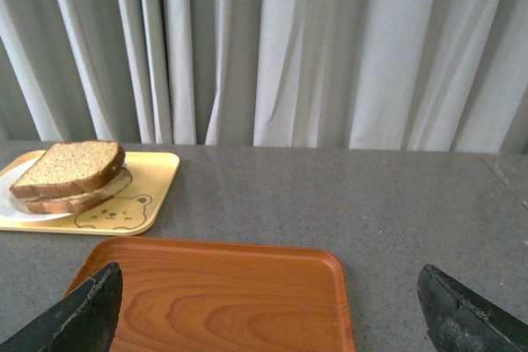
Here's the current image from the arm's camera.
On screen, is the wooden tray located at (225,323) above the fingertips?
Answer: no
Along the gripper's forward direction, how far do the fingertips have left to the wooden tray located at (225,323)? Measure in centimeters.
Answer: 17
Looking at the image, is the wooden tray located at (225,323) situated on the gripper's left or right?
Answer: left
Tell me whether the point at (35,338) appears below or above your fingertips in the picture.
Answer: below
